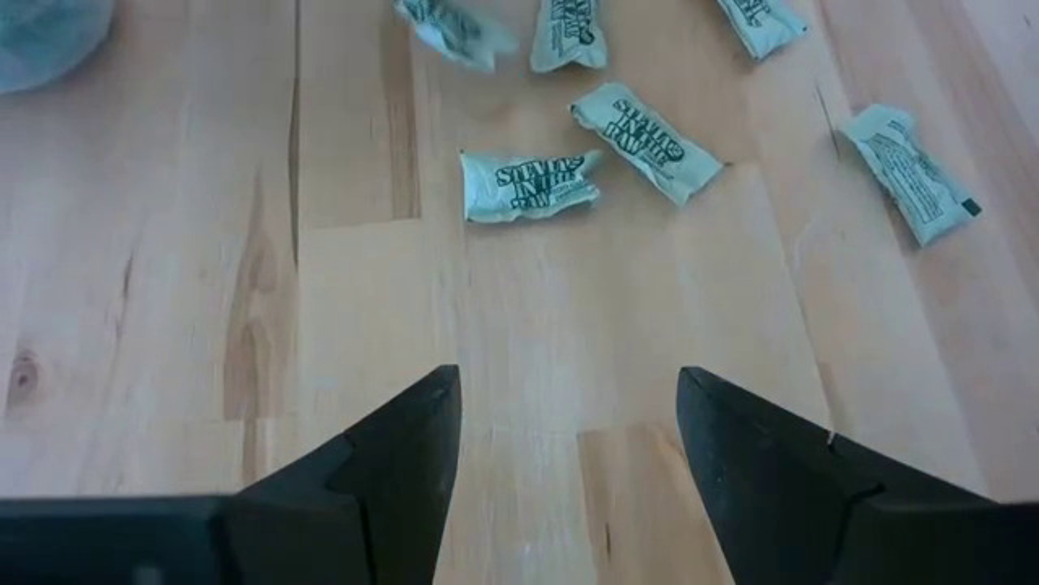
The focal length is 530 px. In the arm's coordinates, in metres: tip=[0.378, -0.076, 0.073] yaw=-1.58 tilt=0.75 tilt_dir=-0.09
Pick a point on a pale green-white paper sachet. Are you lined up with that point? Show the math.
Pale green-white paper sachet: pixel (666, 155)
Where the gripper would land if lowered straight down: (542, 434)
Offset right in the picture: about 0.046 m
Offset up in the picture: about 0.099 m
Picture right, in the arm's axes = (cos(yaw), sin(yaw)) = (cos(-1.58), sin(-1.58)) = (-0.009, -1.000)
Picture up, in the arm's axes = (-sin(yaw), cos(yaw)) = (1.000, -0.009)
Move = offset right * picture right + offset up * picture up = 0.046 * (-0.009, -1.000) + 0.099 * (1.000, -0.009) = (0.099, -0.047) m
Goal = tip + move = (0.378, -0.076) + (0.099, -0.047) = (0.477, -0.123) m
Length of the move = sqrt(0.099^2 + (-0.047)^2) = 0.110 m
Lined up (within 0.02 m)? 0.110 >= 0.02, so no
